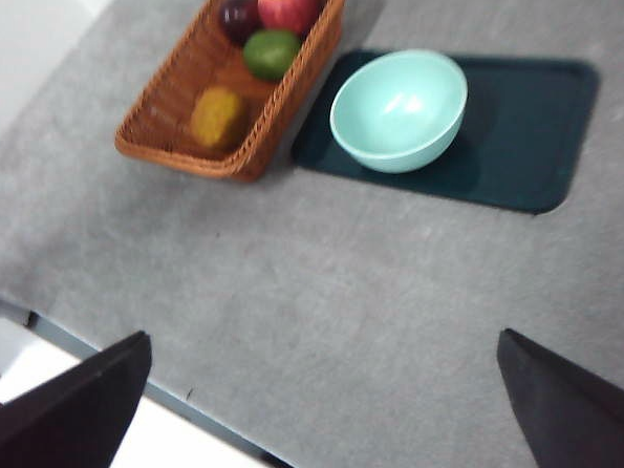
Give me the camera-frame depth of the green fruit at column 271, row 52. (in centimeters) 50.8
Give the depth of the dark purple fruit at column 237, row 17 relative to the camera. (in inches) 21.7
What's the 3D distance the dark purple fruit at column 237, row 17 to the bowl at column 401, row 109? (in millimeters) 236
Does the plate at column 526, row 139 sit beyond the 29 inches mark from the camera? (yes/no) No
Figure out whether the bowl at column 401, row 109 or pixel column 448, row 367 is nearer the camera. pixel column 448, row 367
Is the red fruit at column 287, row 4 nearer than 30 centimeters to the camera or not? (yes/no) No
